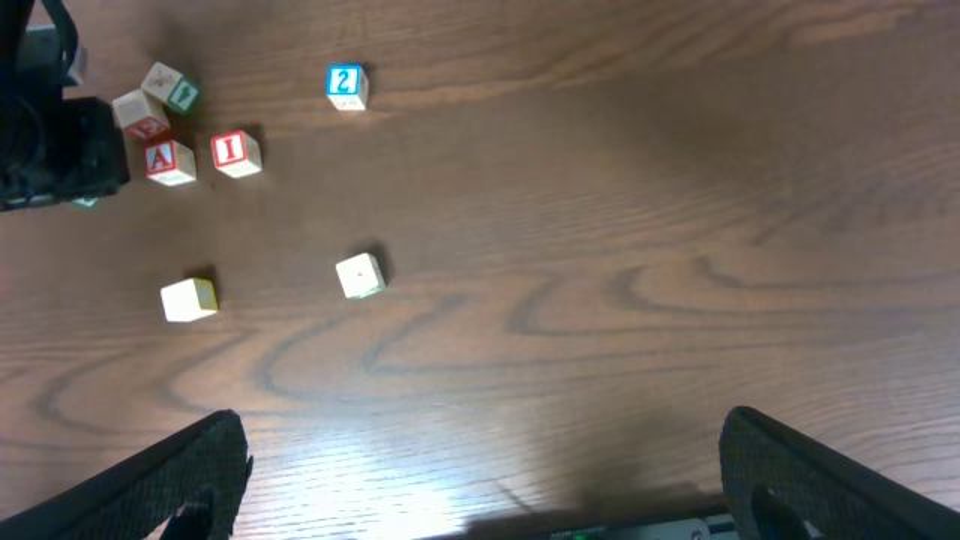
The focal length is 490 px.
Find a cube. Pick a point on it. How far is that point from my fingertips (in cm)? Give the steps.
Where the fingertips would meet: at (474, 446), depth ~ 9.5 cm
Cube: at (348, 84), depth ~ 43.8 cm
Forward = object depth - fingertip depth = 43.8 - 9.5 = 34.3 cm
Right of the fingertips ~ -11.4 cm
Down from the fingertips ~ -20.0 cm
Straight-line distance = sqrt(forward**2 + right**2 + down**2) = sqrt(34.3**2 + (-11.4)**2 + (-20.0)**2) = 41.3 cm
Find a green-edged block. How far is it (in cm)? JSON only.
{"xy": [185, 95], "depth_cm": 46.4}
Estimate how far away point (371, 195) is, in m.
0.46
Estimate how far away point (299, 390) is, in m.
0.44
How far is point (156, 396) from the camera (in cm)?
44.2
